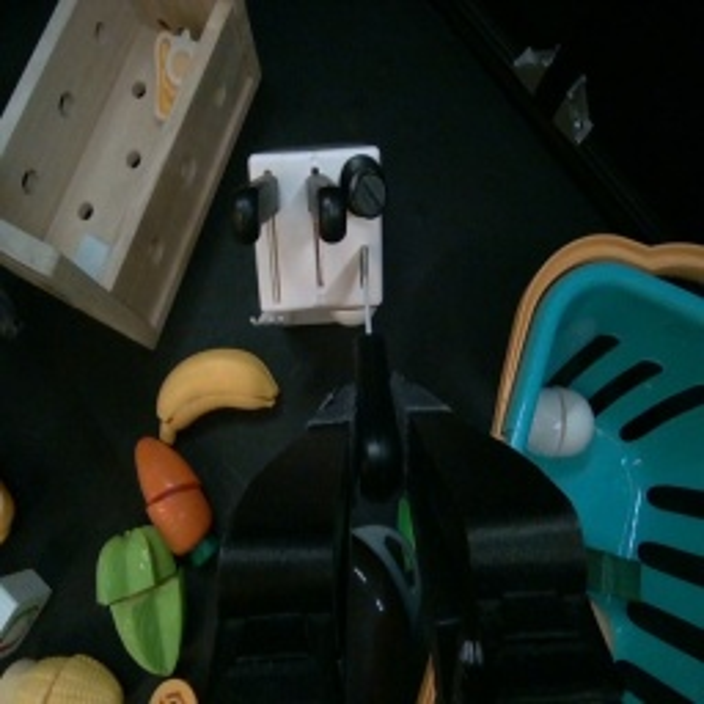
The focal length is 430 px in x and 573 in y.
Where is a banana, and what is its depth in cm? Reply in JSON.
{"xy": [213, 386], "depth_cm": 29.9}
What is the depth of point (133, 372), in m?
0.33
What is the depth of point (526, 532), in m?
0.07
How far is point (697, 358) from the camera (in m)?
0.23
